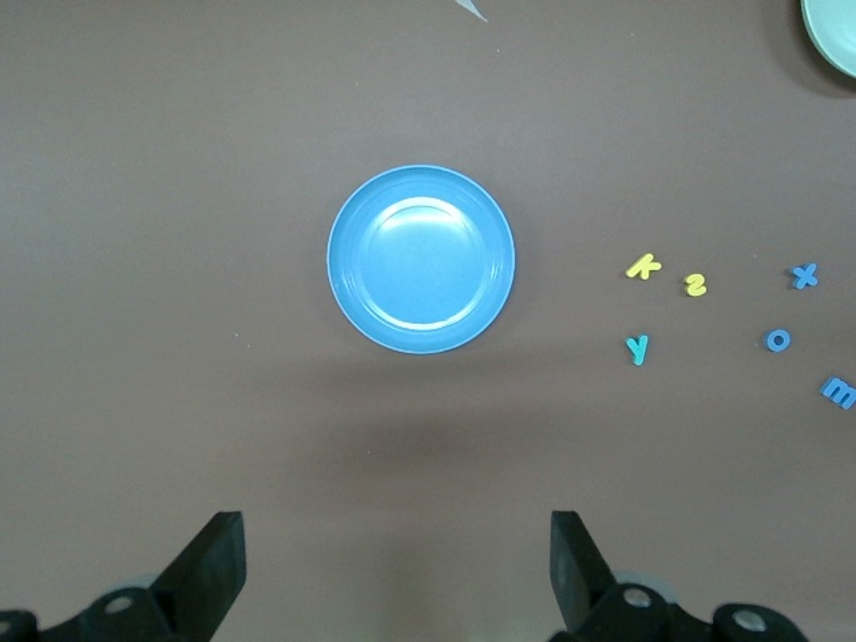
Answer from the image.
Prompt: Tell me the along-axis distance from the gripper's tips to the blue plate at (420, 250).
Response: ~0.408 metres

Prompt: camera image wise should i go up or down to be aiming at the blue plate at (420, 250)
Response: up

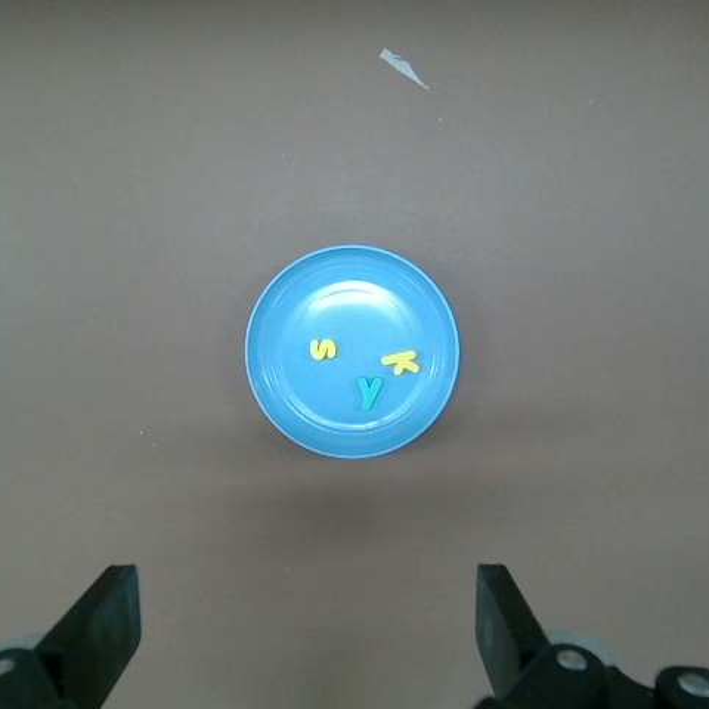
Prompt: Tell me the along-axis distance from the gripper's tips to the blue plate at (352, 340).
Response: ~0.387 metres

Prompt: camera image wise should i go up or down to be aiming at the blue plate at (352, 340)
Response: up

